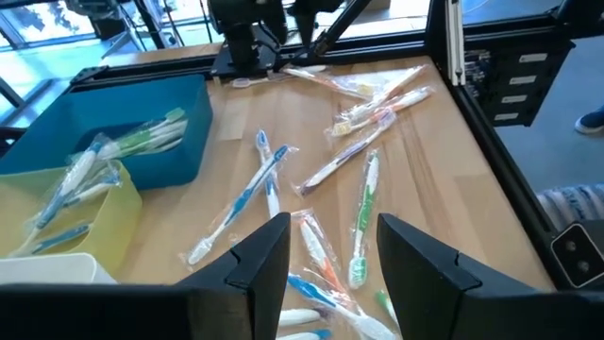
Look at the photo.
If you stood opposite the camera facing the lens, which side is the yellow bin at 111,212 on, right or left?
(A) right (B) left
(A) right
Would the yellow bin at 111,212 be cut away before the middle if you cropped the photo bit by bit from its left side?
(A) no (B) yes
(B) yes
